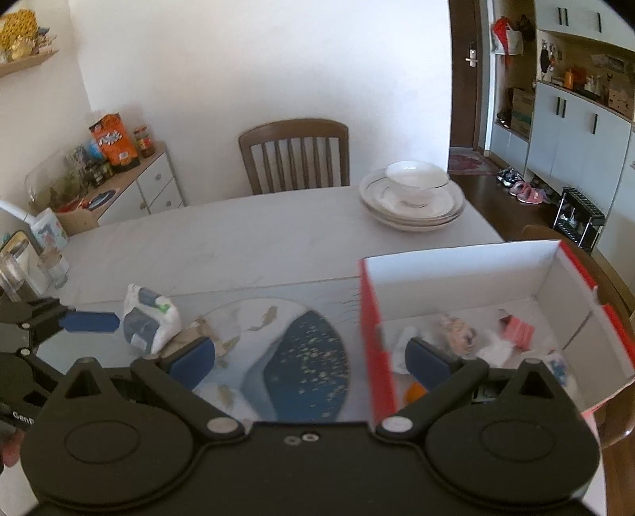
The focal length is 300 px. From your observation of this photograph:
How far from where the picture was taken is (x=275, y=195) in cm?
62.3

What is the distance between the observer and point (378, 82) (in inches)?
37.92

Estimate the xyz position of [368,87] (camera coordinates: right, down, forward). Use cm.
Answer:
(21.2, -71.3, 97.8)

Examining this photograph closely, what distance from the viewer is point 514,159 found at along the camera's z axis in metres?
2.02

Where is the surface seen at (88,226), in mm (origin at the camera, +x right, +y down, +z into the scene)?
(-655, -129, 668)

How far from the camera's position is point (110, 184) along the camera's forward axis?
870mm

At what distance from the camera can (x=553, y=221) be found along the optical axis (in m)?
1.60

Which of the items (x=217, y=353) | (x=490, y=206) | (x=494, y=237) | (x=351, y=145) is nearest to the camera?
(x=217, y=353)

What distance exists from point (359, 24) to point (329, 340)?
1.10m

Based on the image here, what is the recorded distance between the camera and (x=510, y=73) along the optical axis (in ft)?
5.63

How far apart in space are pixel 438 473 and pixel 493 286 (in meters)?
0.34

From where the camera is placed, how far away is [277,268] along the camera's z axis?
0.45m

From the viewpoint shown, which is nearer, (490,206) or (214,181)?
(214,181)

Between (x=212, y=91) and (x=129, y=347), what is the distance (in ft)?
3.33

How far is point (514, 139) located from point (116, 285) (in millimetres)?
2809

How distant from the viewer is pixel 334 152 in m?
1.09

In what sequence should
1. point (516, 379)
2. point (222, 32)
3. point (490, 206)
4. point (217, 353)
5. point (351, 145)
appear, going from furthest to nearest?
point (490, 206), point (351, 145), point (222, 32), point (217, 353), point (516, 379)

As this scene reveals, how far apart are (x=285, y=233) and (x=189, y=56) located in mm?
933

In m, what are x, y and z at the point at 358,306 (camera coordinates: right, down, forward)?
(0.058, 0.046, 0.377)

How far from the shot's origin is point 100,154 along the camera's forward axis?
900 mm

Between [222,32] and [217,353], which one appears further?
[222,32]

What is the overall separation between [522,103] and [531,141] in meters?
0.33

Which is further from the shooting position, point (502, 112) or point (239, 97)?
point (502, 112)
